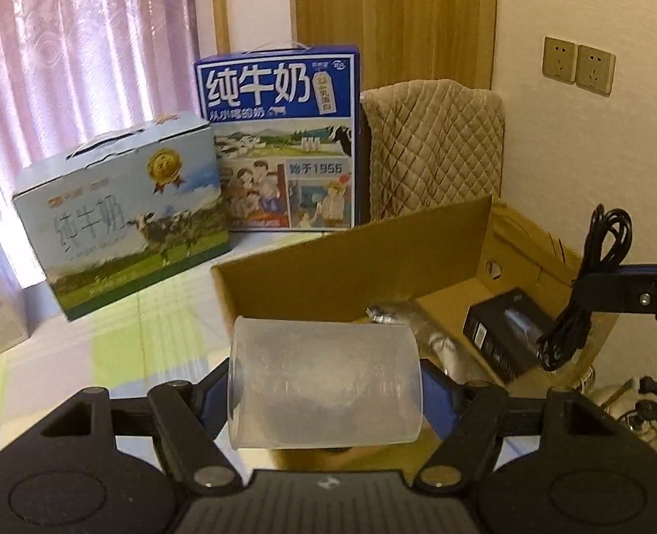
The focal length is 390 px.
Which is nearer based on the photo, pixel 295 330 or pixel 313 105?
pixel 295 330

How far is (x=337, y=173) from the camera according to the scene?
54.2 cm

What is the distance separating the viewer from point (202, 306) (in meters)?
0.47

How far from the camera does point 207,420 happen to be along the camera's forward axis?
0.345 ft

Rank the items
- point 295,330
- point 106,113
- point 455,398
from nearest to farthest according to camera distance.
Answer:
point 455,398
point 295,330
point 106,113

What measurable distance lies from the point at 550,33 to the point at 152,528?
90.8 cm

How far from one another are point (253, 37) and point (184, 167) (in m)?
0.40

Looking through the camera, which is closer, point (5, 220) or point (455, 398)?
point (455, 398)

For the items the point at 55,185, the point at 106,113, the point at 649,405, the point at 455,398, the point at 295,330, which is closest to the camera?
the point at 455,398

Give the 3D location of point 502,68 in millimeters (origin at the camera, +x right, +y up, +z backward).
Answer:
(400, 460, -747)

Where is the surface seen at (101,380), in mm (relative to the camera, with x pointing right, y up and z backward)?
(-261, -129, -377)

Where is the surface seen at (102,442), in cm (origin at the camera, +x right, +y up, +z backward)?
(-4.6, -3.6, -6.4)

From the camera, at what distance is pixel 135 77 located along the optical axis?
3.547ft

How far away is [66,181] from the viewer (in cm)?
36.7

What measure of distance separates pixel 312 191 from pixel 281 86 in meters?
0.16

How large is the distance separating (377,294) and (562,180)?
0.58 metres

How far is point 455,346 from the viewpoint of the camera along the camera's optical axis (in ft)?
1.13

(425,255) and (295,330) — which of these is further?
(425,255)

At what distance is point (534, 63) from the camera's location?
66.7 cm

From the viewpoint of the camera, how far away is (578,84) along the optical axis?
0.60 metres

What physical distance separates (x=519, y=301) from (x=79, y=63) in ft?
4.57

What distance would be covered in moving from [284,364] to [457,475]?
8.1 centimetres

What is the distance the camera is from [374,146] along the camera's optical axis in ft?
2.10
